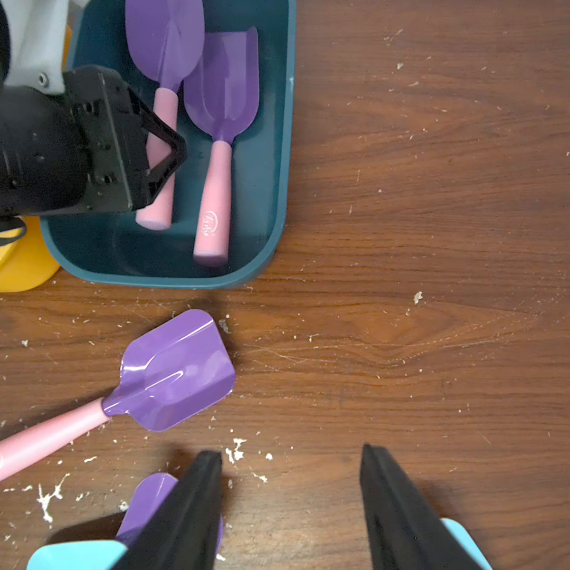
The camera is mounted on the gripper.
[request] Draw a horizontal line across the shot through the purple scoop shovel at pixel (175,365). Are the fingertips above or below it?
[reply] below
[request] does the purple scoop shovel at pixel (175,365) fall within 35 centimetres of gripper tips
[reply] yes
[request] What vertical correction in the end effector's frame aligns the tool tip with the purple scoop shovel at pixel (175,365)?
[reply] 7.2 centimetres down
